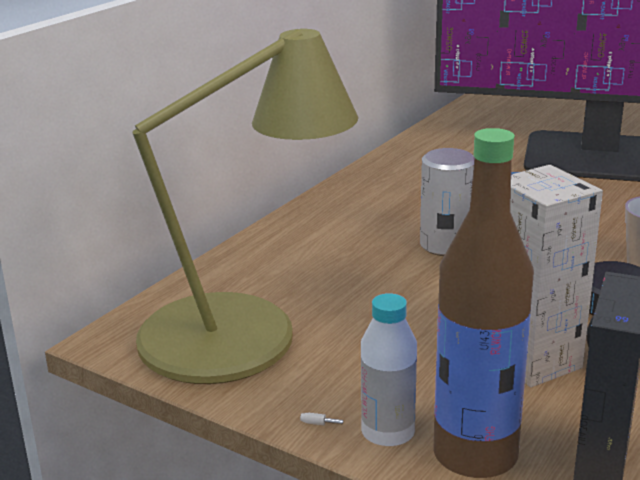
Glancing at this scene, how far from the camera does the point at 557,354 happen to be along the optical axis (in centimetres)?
96.1

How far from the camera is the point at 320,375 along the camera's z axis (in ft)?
3.247

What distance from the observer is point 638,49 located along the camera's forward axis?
1.406 meters

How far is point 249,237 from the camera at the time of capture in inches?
50.31

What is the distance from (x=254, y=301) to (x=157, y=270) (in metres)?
0.187

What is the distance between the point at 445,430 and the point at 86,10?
58.2 centimetres

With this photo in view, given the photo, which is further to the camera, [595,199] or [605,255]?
[605,255]

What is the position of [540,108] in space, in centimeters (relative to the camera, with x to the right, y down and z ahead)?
(38.7, -23.1, 170.9)

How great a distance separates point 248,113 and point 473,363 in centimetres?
62.0

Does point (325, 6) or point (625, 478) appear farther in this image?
point (325, 6)

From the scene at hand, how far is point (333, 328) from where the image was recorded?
1070 mm

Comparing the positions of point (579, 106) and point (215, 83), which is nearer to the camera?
point (215, 83)

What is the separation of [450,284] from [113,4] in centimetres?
52.8

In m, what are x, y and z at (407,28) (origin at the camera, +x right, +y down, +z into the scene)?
(0.146, -0.352, 1.623)

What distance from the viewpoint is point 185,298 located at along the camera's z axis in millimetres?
1101

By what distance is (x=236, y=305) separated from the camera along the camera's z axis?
1.084m

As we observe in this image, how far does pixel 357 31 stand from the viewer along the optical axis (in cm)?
149.2
